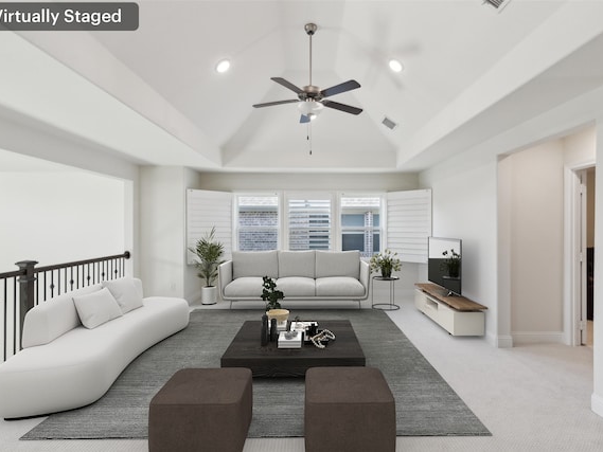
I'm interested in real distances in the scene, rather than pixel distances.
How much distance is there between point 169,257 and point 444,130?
479 cm

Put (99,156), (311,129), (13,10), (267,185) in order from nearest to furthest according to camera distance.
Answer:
(13,10), (99,156), (311,129), (267,185)

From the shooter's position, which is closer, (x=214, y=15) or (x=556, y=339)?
(x=214, y=15)

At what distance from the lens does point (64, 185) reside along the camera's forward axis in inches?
248

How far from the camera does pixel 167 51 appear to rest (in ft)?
10.2

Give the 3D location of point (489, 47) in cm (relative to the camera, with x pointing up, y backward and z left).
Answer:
(141, -270, -148)

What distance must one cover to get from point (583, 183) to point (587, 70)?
236 centimetres

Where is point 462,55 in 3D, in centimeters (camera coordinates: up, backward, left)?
(148, -298, -140)

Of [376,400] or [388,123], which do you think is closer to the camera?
[376,400]

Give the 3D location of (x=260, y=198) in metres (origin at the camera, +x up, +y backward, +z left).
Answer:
(0.57, -7.22, 0.85)

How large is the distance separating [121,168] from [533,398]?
19.4 ft

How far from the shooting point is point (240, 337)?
11.9 ft

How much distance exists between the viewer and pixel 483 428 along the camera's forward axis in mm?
2397

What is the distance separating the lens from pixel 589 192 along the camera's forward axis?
5.44m

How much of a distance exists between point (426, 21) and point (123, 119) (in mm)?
2930

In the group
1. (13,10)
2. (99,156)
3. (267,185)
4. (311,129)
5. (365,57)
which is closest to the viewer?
(13,10)

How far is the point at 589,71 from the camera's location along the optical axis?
7.48ft

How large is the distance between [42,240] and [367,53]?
6.18 metres

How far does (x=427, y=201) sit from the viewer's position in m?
6.28

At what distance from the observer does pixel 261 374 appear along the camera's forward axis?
313cm

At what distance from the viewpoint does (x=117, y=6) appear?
2.49m

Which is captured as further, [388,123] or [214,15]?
[388,123]

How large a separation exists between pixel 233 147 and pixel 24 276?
362cm
